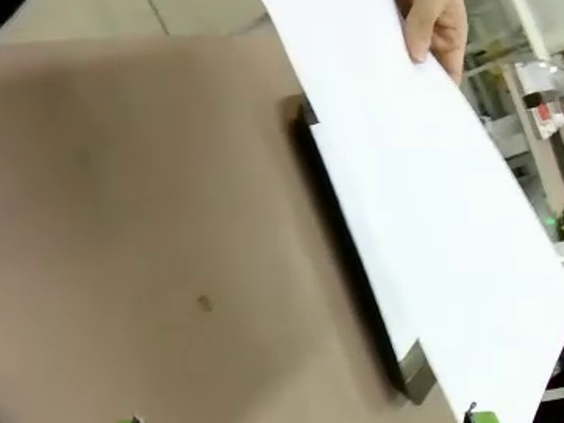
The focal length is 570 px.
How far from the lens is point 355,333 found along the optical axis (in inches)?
24.34

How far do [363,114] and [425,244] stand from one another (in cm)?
7.8

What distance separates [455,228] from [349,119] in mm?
99

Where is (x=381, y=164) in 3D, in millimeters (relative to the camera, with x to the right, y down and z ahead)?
(52, -25, 291)

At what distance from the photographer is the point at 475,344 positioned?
0.972ft

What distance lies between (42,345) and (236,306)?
0.624ft

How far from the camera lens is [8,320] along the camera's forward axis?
1.050 feet

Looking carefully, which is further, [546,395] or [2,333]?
[546,395]

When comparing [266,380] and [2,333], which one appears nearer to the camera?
[2,333]

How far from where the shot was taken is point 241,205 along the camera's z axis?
52.9 centimetres

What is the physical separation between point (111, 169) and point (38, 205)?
0.247 feet

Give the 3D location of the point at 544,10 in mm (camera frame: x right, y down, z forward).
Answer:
(2235, -1770, 4292)

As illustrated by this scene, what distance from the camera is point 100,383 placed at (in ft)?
1.178

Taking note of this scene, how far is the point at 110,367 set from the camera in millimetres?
368

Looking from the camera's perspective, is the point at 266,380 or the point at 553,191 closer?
the point at 266,380

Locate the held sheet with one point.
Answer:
[417, 186]

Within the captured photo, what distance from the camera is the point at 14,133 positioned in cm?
36.3

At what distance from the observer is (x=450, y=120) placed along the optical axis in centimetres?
37.8
